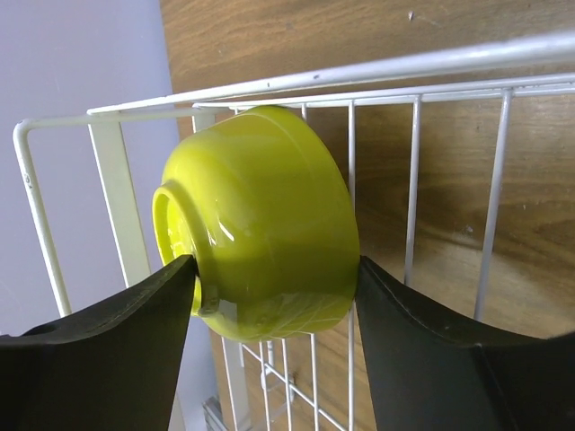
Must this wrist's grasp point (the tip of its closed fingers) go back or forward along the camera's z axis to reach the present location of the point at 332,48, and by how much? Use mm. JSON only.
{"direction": "forward", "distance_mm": 29}

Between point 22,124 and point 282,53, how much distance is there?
137mm

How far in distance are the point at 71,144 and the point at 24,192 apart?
61 millimetres

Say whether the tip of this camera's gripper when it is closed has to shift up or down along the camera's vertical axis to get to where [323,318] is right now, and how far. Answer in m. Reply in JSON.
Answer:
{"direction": "down", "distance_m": 0.020}

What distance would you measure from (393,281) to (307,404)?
230mm

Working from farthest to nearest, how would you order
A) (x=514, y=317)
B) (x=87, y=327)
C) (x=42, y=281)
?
(x=42, y=281) → (x=514, y=317) → (x=87, y=327)

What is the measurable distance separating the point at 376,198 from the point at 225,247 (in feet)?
0.311

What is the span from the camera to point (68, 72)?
0.319 metres

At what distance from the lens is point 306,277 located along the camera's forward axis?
4.83 inches

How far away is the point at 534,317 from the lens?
0.456ft

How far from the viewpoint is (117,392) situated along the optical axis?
2.47 inches

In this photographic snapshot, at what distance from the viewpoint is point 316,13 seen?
0.181 metres

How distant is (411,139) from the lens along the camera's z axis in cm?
15.8

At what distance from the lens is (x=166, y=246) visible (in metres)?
0.164

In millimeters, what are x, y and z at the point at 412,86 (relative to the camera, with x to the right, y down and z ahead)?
(53, -57, 151)

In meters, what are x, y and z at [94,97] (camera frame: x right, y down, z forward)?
(-0.188, -0.118, 0.336)

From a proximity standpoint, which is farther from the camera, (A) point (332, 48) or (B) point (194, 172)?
(A) point (332, 48)

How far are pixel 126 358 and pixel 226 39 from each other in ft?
0.772

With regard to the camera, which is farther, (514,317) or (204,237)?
(514,317)

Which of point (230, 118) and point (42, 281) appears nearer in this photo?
point (230, 118)

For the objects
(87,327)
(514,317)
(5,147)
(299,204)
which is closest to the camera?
(87,327)

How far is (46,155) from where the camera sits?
324 mm

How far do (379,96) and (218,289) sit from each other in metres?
0.110

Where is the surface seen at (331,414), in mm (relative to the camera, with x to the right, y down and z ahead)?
(32, 151, 270)

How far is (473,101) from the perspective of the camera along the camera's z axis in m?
0.135

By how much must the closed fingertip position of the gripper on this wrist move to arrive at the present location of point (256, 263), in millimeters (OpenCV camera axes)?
(-5, -4, -32)

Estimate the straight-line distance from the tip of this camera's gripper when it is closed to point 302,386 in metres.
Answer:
0.187
